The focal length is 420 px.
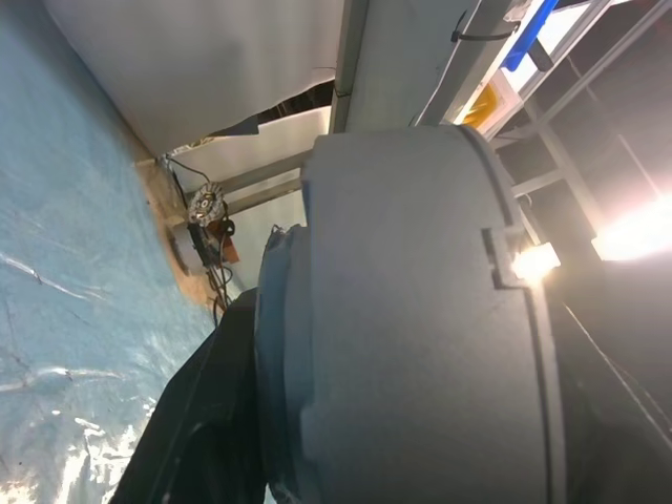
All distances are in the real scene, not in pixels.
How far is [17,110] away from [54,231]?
0.366 ft

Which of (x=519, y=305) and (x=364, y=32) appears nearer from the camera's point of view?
(x=519, y=305)

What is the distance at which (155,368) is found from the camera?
1.184 ft

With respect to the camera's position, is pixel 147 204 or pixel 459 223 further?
pixel 147 204

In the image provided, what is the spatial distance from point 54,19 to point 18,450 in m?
0.600

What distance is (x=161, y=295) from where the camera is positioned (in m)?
0.472

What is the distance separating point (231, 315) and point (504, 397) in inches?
1.93

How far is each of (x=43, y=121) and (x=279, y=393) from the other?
411mm

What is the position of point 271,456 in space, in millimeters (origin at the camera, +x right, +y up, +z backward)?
(-12, -33, -67)

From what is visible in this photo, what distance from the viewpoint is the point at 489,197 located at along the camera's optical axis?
68mm

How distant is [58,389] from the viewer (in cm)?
20.9

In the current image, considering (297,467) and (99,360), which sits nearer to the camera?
(297,467)

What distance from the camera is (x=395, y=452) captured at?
5.9 cm

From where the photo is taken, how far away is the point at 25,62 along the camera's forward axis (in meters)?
0.373

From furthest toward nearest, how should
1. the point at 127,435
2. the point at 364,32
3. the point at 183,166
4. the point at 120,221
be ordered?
the point at 183,166 > the point at 364,32 > the point at 120,221 > the point at 127,435

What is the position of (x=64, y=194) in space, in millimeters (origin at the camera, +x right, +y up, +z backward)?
(-228, 51, -331)

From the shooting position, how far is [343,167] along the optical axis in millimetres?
72

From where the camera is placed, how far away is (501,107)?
614 mm

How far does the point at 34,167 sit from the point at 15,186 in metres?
0.047

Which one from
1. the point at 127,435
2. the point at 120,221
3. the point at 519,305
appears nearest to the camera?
the point at 519,305

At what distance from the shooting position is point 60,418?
0.201 meters

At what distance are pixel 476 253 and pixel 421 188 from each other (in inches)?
0.55

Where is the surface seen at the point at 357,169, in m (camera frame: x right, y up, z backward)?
(0.003, 0.015, -0.071)
